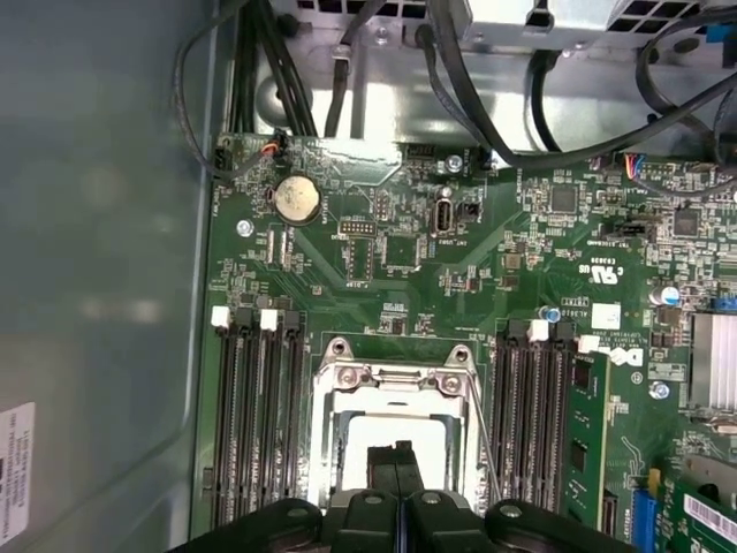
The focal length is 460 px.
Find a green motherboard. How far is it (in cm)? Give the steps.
Position in the image: (420, 267)
Opposite edges: (203, 335), (692, 352)
Size in pixels = √((692 − 203)² + (352 − 335)²) = 489 px
True size ≈ 22.6 cm
Depth = focal length × true size ÷ size in pixels = 460 × 22.6 ÷ 489 = 21.3 cm
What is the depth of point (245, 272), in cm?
21.0
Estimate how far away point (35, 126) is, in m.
0.10
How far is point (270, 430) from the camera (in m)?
0.21
